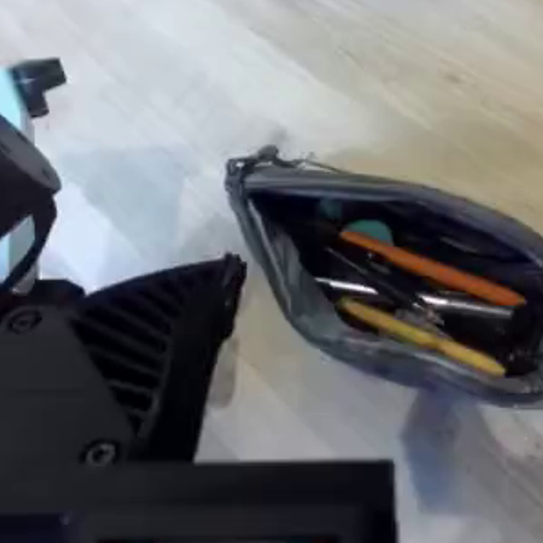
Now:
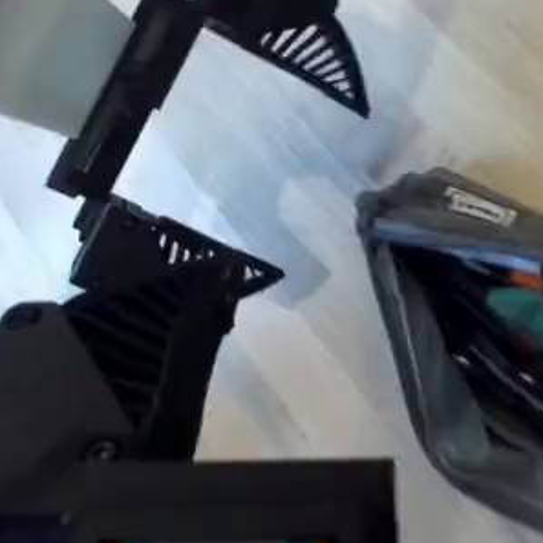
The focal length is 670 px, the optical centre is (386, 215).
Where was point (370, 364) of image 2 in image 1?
[248, 333]
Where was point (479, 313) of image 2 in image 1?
[331, 252]
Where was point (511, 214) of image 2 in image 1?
[352, 175]
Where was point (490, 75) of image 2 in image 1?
[337, 90]
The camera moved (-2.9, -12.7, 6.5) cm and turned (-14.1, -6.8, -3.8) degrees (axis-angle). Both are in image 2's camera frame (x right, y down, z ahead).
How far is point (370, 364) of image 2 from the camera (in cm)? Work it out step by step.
Same point in image 1: (248, 333)
Lens distortion: small
Corrected for the turn = (248, 333) rotated by (14.1, 6.8, 3.8) degrees = (329, 160)
Disparity in y = 160 - 364 = -204 px
Pixels from centre = 160 - 215 = -55 px
Depth = (focal length * move down - pixels from centre * move ahead) / disparity = (670 * (-12.7) - (-55) * 6.5) / (-204) = (-8509 - (-357.5)) / (-204) = -8151.5 / (-204) = 40.0 cm
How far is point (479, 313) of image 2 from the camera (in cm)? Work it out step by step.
Same point in image 1: (331, 252)
Lens distortion: small
Corrected for the turn = (331, 252) rotated by (14.1, 6.8, 3.8) degrees = (414, 84)
Disparity in y = 84 - 313 = -229 px
Pixels from centre = 84 - 215 = -131 px
Depth = (focal length * move down - pixels from centre * move ahead) / disparity = (670 * (-12.7) - (-131) * 6.5) / (-229) = (-8509 - (-851.5)) / (-229) = -7657.5 / (-229) = 33.4 cm
